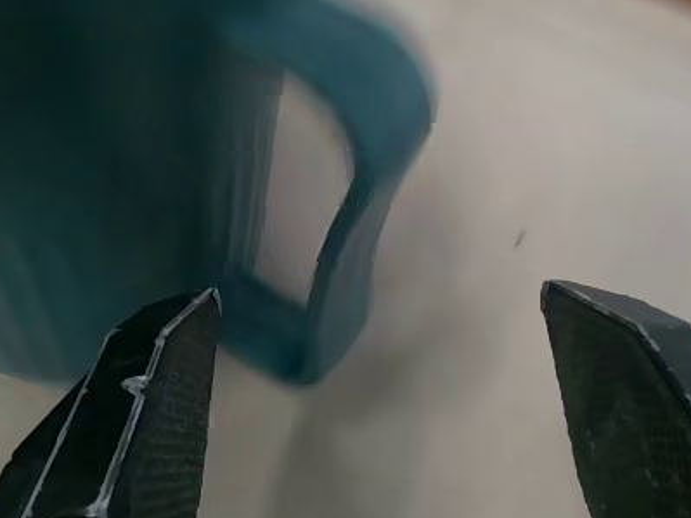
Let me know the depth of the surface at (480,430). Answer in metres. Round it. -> 0.13 m
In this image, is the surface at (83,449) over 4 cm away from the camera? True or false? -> True
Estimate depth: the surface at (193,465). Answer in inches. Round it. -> 3 in
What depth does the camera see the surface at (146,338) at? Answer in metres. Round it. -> 0.08 m
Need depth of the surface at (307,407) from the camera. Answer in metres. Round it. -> 0.13 m
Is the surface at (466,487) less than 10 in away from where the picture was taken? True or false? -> True
